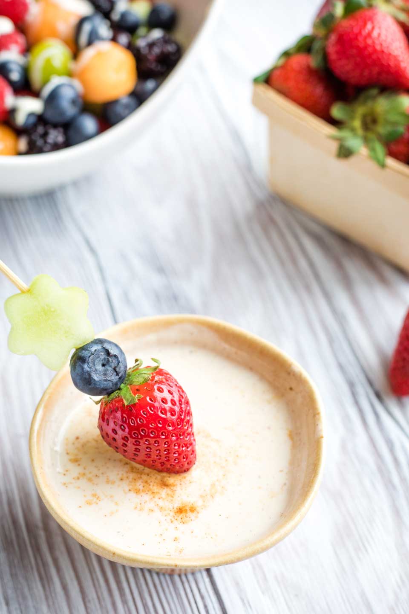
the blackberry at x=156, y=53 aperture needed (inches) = 0.8
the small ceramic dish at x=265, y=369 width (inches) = 3.7
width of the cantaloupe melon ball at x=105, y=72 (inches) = 1.0
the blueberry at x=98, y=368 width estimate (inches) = 0.7
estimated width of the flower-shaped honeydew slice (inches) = 1.0
